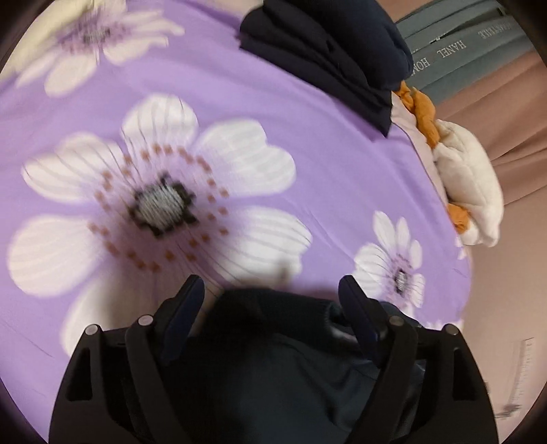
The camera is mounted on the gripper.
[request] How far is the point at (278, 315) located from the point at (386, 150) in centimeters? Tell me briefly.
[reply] 34.0cm
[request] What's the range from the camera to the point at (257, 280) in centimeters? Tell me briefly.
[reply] The depth is 16.5cm.
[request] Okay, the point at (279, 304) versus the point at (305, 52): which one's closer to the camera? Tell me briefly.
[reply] The point at (279, 304) is in front.
